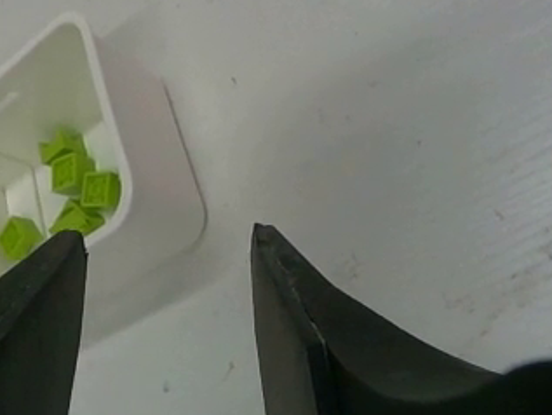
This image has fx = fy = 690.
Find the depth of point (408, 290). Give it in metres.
~0.240 metres.

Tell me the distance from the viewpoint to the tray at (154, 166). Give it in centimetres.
~25.5 centimetres.

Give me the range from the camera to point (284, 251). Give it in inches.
~5.0 inches.

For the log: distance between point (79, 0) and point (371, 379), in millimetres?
~330 millimetres.

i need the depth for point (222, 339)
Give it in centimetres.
~27.4 centimetres.

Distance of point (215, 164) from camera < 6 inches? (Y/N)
N.

